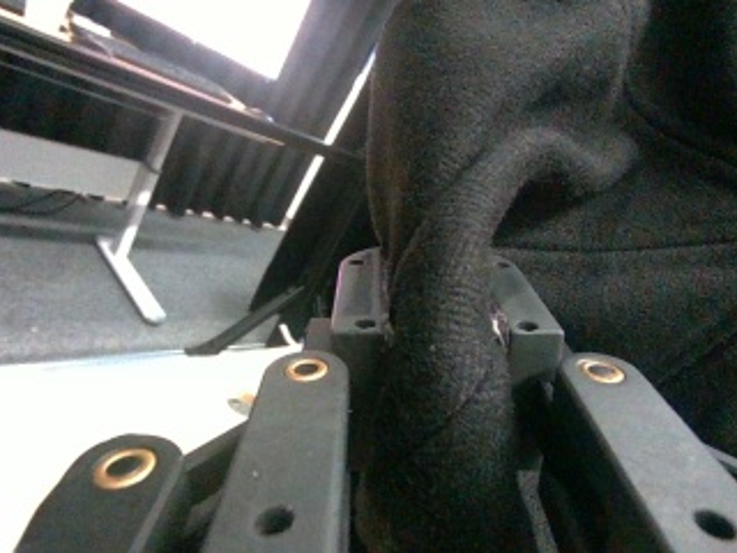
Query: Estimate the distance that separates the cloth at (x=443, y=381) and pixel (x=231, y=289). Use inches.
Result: Just about 86.2 inches.
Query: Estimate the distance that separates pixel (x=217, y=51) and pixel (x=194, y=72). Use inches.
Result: Just about 6.1 inches.
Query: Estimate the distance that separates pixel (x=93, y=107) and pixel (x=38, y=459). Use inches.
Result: Just about 69.2 inches.
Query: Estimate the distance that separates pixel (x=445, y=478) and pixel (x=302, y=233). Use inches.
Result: Just about 64.8 inches.
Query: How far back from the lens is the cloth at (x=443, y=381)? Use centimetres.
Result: I'd say 7.4 centimetres.
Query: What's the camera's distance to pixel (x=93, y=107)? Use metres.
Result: 1.825 metres or so.
